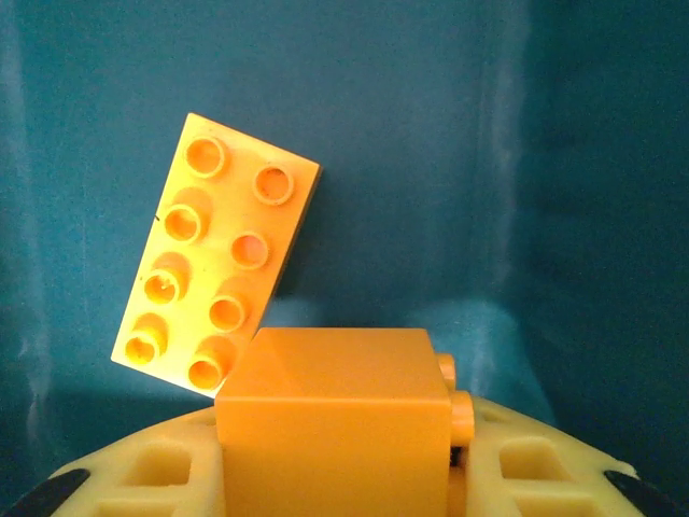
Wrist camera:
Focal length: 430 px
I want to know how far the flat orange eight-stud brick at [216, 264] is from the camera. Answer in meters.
0.100 m
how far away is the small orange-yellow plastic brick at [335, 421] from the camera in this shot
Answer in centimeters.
6.6 cm
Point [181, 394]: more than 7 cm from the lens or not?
yep
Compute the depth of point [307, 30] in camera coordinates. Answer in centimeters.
10.9 cm
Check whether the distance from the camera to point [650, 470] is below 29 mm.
nope
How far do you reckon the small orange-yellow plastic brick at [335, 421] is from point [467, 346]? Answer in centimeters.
6.8 cm
